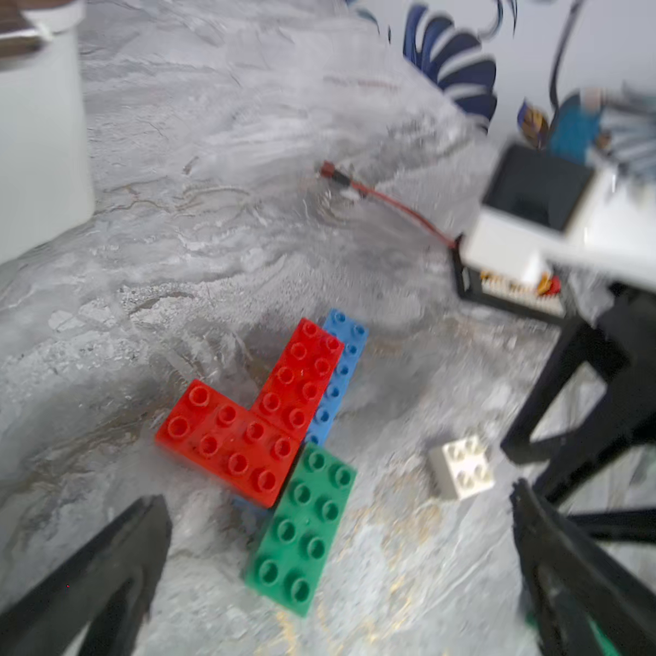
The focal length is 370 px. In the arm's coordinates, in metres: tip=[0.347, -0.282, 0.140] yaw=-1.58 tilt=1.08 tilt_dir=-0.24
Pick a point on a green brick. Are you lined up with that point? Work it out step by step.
Green brick: pixel (285, 568)
Spot straight below the gripper: (264, 536)
Gap right in the image ~ 0.010 m
Gap up in the image ~ -0.011 m
Image right, in the arm's axes = (cos(yaw), sin(yaw)) = (cos(-1.58), sin(-1.58)) = (-0.009, -1.000)
Image up, in the arm's axes = (-sin(yaw), cos(yaw)) = (1.000, -0.009)
Move = gap right * image right + gap up * image up = 0.010 * (-0.009, -1.000) + (-0.011) * (1.000, -0.009) = (-0.011, -0.010) m
Target = tip + move = (0.347, -0.282) + (-0.011, -0.010) = (0.336, -0.292) m
Length of the move = sqrt((-0.011)**2 + (-0.010)**2) = 0.015 m
Lined up (within 0.02 m)? 0.015 < 0.02, so yes
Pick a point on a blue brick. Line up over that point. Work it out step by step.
Blue brick: pixel (322, 420)
Spot straight below the gripper: (264, 536)
Gap right in the image ~ 0.030 m
Gap up in the image ~ 0.056 m
Image right, in the arm's axes = (cos(yaw), sin(yaw)) = (cos(-1.58), sin(-1.58)) = (-0.009, -1.000)
Image up, in the arm's axes = (-sin(yaw), cos(yaw)) = (1.000, -0.009)
Move = gap right * image right + gap up * image up = 0.030 * (-0.009, -1.000) + 0.056 * (1.000, -0.009) = (0.056, -0.031) m
Target = tip + move = (0.347, -0.282) + (0.056, -0.031) = (0.403, -0.313) m
Length of the move = sqrt(0.056**2 + (-0.031)**2) = 0.064 m
Lined up before the move (within 0.02 m)? 0.064 >= 0.02, so no
